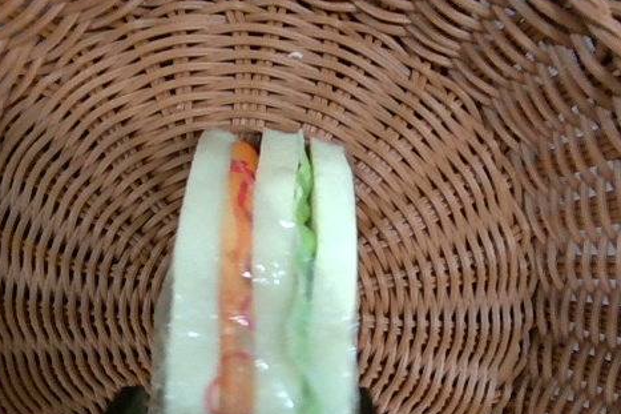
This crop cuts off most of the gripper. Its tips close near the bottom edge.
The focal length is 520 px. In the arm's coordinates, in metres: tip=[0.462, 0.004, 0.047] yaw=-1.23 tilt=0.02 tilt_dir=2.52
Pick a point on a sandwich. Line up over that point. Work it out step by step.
Sandwich: pixel (257, 370)
Going straight down, the gripper lands at: (247, 409)
Error right in the image ~ 0.006 m
Error up in the image ~ 0.029 m
Image right, in the arm's axes = (cos(yaw), sin(yaw)) = (cos(-1.23), sin(-1.23)) = (0.334, -0.942)
Image up, in the arm's axes = (-sin(yaw), cos(yaw)) = (0.942, 0.334)
Move = error right * image right + error up * image up = 0.006 * (0.334, -0.942) + 0.029 * (0.942, 0.334) = (0.029, 0.004) m
Target = tip + move = (0.462, 0.004) + (0.029, 0.004) = (0.491, 0.008) m
Length of the move = sqrt(0.029**2 + 0.004**2) = 0.029 m
Lined up to begin with (within 0.02 m)? 0.029 >= 0.02, so no
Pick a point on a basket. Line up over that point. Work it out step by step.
Basket: pixel (494, 250)
Going straight down, the gripper lands at: (247, 409)
Error right in the image ~ 0.086 m
Error up in the image ~ 0.045 m
Image right, in the arm's axes = (cos(yaw), sin(yaw)) = (cos(-1.23), sin(-1.23)) = (0.334, -0.942)
Image up, in the arm's axes = (-sin(yaw), cos(yaw)) = (0.942, 0.334)
Move = error right * image right + error up * image up = 0.086 * (0.334, -0.942) + 0.045 * (0.942, 0.334) = (0.071, -0.066) m
Target = tip + move = (0.462, 0.004) + (0.071, -0.066) = (0.533, -0.062) m
Length of the move = sqrt(0.071**2 + (-0.066)**2) = 0.097 m
Lined up to begin with (within 0.02 m)? 0.097 >= 0.02, so no
